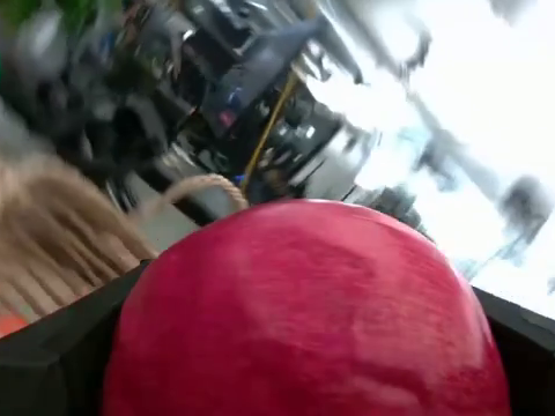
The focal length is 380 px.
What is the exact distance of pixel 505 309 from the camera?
7.7 cm

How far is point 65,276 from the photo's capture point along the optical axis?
1.294 feet

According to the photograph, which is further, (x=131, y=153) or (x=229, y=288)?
(x=131, y=153)

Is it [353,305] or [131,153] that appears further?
[131,153]

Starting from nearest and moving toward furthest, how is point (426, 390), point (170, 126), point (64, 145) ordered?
point (426, 390) < point (64, 145) < point (170, 126)

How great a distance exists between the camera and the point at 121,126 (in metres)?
0.42

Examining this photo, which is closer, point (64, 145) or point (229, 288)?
point (229, 288)

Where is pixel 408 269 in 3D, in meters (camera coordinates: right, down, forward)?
(0.023, 0.011, 0.067)

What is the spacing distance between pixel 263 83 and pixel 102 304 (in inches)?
34.74

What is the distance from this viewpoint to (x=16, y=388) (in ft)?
0.15

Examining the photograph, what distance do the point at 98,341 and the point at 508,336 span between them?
74mm

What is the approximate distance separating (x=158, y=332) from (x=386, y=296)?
0.04 m

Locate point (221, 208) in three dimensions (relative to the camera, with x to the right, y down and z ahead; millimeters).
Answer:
(-162, 2, 1061)

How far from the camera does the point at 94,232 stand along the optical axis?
0.36 m

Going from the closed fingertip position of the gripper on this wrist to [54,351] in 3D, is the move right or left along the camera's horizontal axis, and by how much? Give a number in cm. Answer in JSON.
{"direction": "left", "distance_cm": 3.6}

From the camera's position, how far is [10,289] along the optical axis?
37.3 cm

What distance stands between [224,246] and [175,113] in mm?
440

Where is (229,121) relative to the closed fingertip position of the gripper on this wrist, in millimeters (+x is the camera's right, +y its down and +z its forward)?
(-120, -229, 797)

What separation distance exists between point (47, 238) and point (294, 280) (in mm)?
385

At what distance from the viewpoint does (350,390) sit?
0.185 feet

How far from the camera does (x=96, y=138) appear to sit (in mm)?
408

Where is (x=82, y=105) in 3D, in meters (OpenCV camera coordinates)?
(-0.217, -0.114, 0.398)

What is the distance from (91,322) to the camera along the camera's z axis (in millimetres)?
64

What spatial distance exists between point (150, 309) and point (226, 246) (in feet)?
0.06

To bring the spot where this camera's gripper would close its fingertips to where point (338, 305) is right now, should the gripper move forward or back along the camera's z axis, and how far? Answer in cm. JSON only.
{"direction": "back", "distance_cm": 4.8}

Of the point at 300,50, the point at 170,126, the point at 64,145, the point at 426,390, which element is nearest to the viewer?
the point at 426,390

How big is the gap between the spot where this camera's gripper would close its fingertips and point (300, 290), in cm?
4.7
